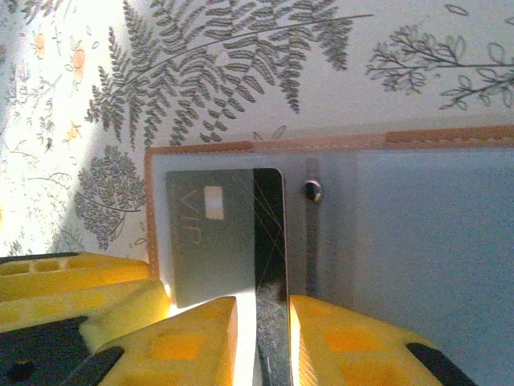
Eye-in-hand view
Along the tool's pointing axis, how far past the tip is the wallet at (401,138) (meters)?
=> Still 0.015 m.
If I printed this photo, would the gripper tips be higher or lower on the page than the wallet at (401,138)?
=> In the photo, the gripper tips appear lower than the wallet at (401,138).
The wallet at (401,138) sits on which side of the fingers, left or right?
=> I'd say right.
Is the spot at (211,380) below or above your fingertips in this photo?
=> In the photo, the spot at (211,380) is below the fingertips.
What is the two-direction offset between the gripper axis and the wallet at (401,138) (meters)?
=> Go 0.038 m to the right and 0.049 m up.
